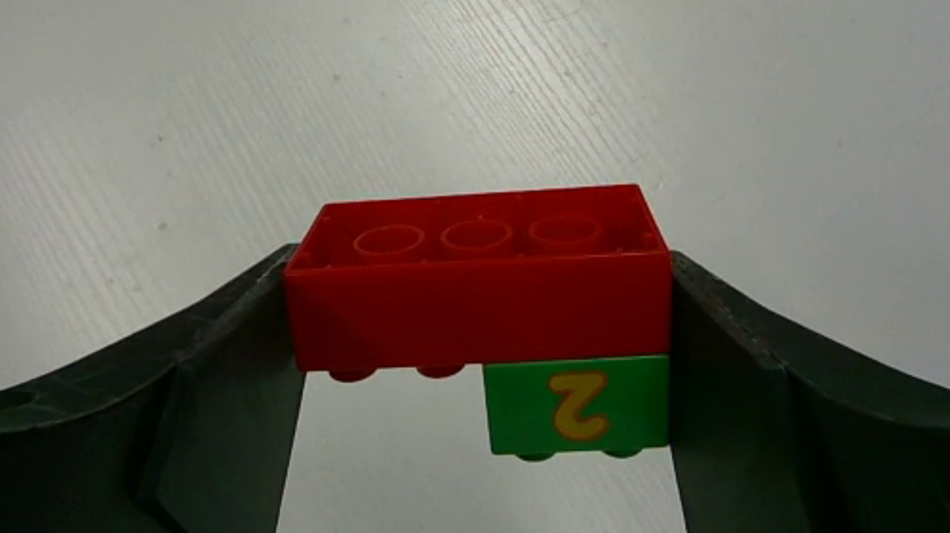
physically larger of the green lego seen at (589, 404), the red lego seen at (436, 286) = The red lego
the green lego seen at (589, 404) to the red lego seen at (436, 286) dist = 3.4 cm
camera range to the red lego seen at (436, 286) = 12.2 cm
the green lego seen at (589, 404) observed depth = 12.8 cm
